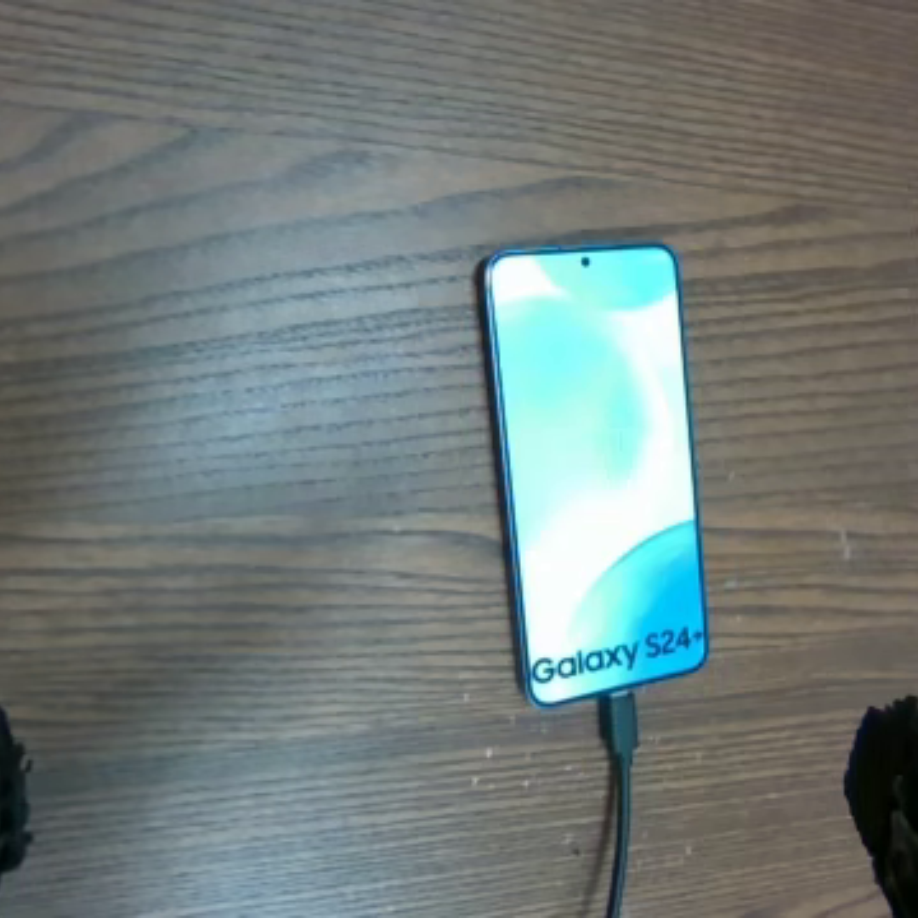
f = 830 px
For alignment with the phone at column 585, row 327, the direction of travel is right.
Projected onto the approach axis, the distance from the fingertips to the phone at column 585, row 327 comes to 20.3 centimeters.
